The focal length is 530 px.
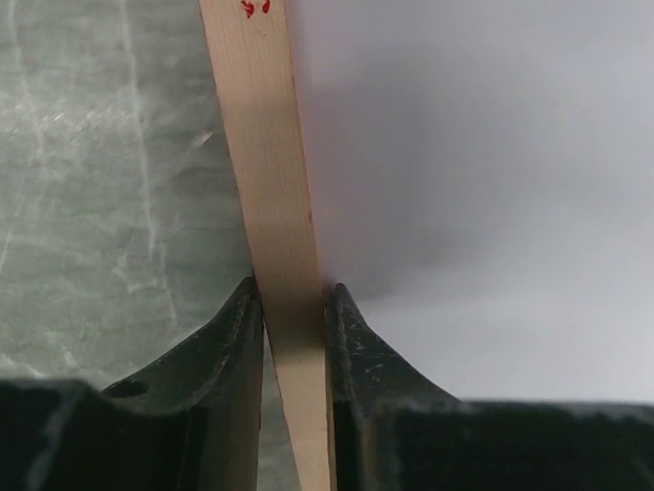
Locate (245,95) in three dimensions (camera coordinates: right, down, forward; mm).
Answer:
(-18, -33, 114)

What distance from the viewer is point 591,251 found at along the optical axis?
0.538 ft

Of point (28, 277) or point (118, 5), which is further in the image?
point (28, 277)

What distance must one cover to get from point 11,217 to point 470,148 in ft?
0.39

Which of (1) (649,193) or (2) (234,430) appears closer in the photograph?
(2) (234,430)

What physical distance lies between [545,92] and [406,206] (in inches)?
1.78

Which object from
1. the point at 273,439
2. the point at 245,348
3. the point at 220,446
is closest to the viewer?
the point at 220,446

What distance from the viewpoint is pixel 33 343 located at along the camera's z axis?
154 mm

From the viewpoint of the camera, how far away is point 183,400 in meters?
0.07

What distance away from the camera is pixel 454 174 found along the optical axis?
0.464 feet

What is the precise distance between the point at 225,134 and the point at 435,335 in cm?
9.5

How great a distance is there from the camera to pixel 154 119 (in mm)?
124

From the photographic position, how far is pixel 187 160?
0.13m

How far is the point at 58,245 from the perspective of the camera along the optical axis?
0.14 meters

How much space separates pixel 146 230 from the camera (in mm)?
140

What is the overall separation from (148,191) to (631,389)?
19.5cm

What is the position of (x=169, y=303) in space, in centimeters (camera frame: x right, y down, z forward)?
(-4.6, 1.7, 15.4)

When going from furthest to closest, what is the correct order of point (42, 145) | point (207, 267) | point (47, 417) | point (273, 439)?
point (273, 439) → point (207, 267) → point (42, 145) → point (47, 417)

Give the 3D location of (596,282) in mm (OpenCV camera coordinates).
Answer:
(87, 12, 172)

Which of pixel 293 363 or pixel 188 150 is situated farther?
pixel 293 363

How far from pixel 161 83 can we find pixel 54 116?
26mm

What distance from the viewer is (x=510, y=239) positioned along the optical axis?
156 mm
